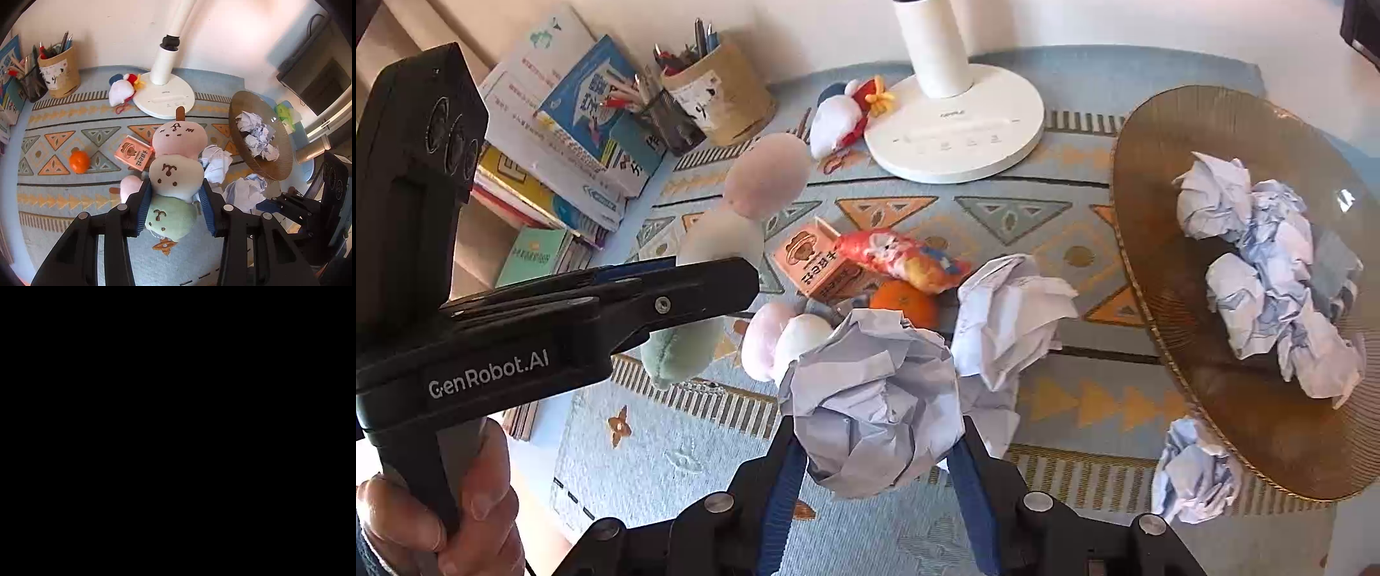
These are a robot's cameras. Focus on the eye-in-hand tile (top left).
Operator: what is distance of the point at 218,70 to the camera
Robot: 38.6 centimetres.
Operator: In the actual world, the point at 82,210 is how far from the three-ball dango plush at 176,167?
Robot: 19.2 centimetres.
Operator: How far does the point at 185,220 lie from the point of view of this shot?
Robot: 9.6 centimetres.
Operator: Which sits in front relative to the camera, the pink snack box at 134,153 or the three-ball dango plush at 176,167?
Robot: The three-ball dango plush.
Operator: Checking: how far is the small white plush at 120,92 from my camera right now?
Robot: 24.7 centimetres.
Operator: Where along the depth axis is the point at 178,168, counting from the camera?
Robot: 10.7 centimetres.
